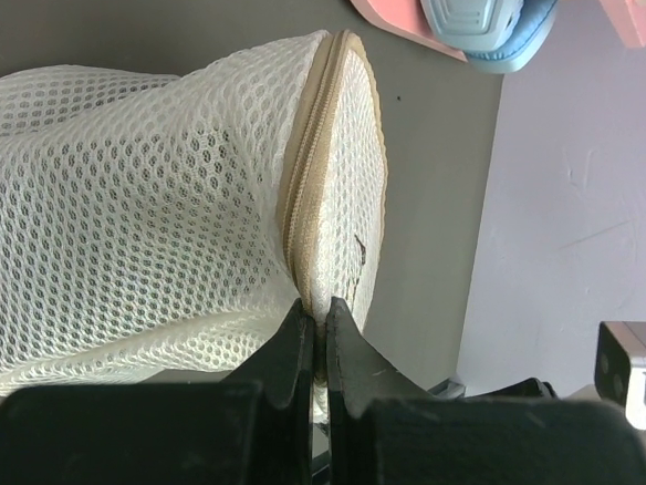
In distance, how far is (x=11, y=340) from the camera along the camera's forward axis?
0.163 m

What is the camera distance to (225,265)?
15.4 centimetres

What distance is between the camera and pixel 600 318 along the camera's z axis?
659 millimetres

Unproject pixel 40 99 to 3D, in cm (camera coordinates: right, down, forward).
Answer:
(-12.3, -6.3, 18.6)

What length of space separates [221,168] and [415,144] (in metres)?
0.400

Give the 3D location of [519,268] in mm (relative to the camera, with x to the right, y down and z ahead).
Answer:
(330, 44, 726)

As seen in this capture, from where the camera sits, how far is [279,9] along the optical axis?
0.310 metres

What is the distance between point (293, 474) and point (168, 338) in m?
0.117

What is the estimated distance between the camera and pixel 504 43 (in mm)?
413

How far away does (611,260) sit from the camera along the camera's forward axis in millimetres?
650

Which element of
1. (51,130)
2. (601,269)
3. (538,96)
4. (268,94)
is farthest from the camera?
(538,96)

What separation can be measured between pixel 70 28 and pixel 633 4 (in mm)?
400

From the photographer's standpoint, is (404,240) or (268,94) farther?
(404,240)

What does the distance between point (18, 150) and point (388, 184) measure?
1.195ft

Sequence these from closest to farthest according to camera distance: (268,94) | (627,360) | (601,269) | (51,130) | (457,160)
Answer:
(268,94) → (51,130) → (627,360) → (457,160) → (601,269)

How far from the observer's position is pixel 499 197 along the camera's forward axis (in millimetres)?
753

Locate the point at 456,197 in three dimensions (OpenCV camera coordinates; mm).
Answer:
(192, -64, 625)

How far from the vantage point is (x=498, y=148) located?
74.8 centimetres

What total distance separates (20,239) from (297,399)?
141 millimetres

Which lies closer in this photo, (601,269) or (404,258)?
(404,258)

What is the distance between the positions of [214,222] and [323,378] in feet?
0.216

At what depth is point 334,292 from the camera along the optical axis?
13.5 cm

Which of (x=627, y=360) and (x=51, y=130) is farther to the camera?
(x=627, y=360)
